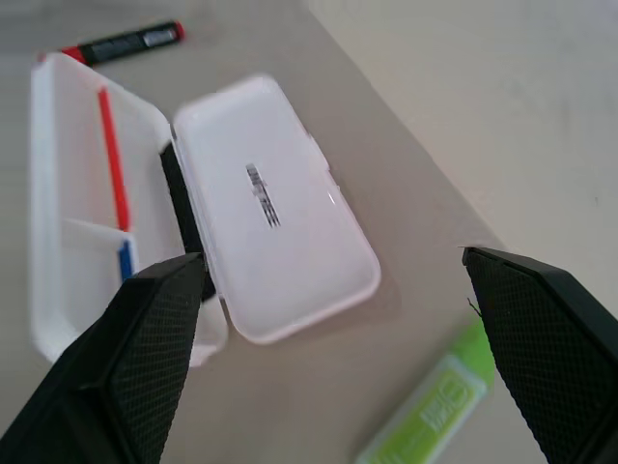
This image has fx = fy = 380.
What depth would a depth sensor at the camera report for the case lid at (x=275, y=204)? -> 23.9 centimetres
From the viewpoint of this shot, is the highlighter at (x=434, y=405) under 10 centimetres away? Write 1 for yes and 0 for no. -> 0
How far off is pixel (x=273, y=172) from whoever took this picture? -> 25.4 centimetres
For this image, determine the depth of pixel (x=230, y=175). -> 25.2 centimetres
